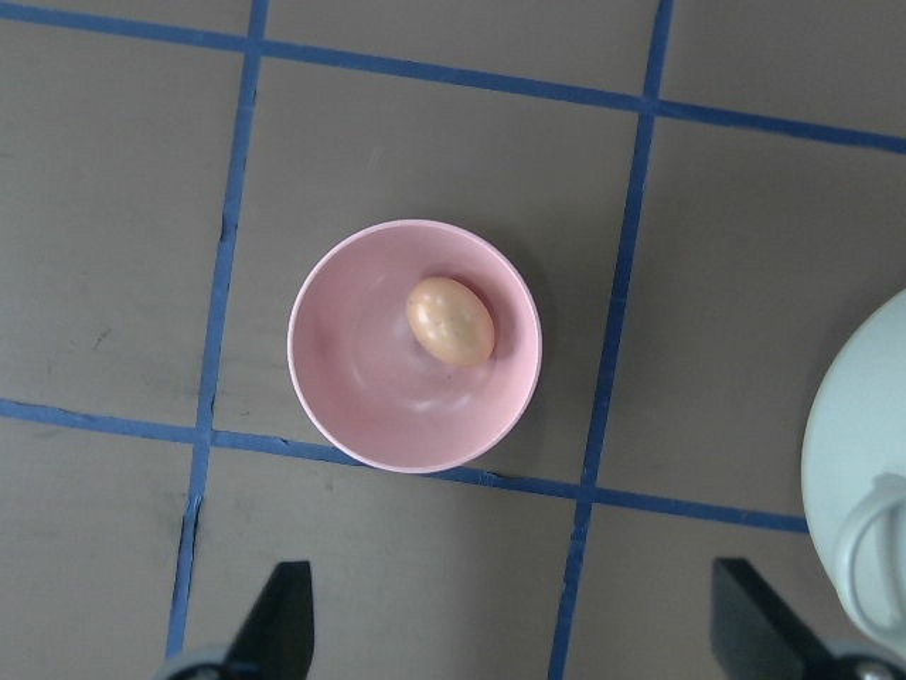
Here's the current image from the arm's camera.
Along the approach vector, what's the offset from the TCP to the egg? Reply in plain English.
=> 8.8 in from the fingertips.
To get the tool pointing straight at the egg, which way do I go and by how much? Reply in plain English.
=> 0.6 in to the left and 1.7 in up in the tool frame.
